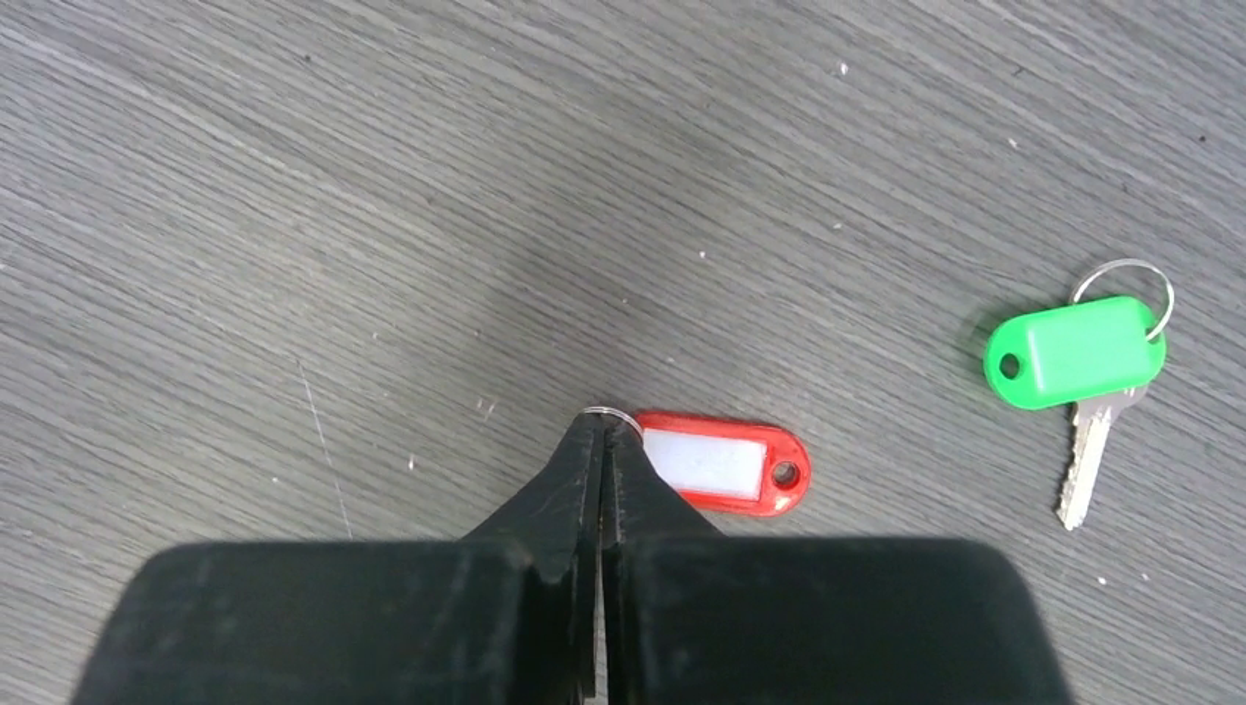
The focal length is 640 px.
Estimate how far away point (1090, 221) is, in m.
0.15
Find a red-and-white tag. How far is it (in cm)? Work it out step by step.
Pixel: (733, 463)
Opposite edges: (714, 510), (726, 420)
Apparent size = sqrt((726 - 714)^2 + (510 - 420)^2) = 91 px
Physical size: about 2.3 cm
Distance = focal length * physical size / apparent size = 640 * 2.3 / 91 = 16.2 cm
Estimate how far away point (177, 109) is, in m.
0.14
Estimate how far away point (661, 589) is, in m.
0.03
